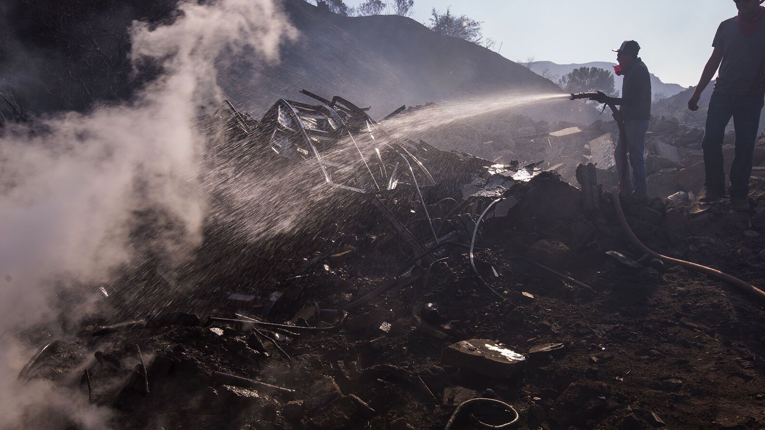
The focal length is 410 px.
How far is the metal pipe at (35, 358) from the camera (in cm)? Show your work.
Opposite edges: (53, 340), (18, 380)
Real size ~ 38.8 cm
Size in pixels = sqrt((53 - 18)**2 + (380 - 340)**2) = 53 px
Depth = focal length * real size / size in pixels = 410 * 38.8 / 53 = 300.2 cm
